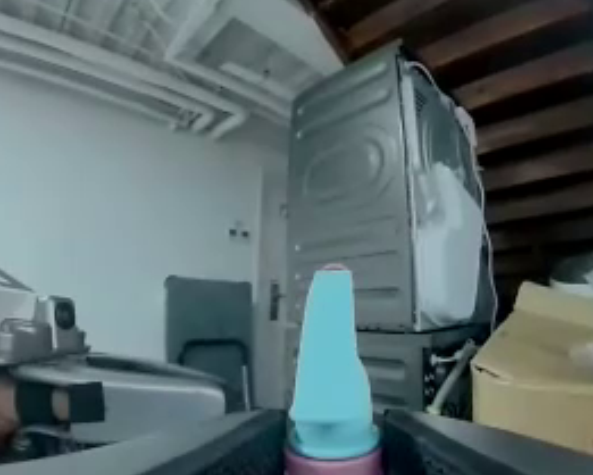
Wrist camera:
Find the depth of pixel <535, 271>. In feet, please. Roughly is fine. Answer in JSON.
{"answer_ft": 7}
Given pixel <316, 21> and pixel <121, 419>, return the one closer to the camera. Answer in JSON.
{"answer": "pixel <121, 419>"}
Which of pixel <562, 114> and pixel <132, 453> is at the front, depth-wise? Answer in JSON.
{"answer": "pixel <132, 453>"}
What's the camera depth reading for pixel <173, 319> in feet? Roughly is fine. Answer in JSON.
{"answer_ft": 7}
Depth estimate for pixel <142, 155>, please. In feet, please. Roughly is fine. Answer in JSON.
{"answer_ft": 8}
